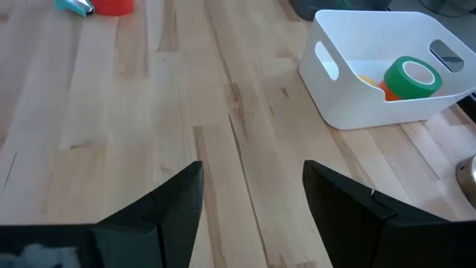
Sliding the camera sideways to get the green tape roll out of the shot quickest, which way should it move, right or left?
left
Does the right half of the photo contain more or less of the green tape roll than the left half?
more
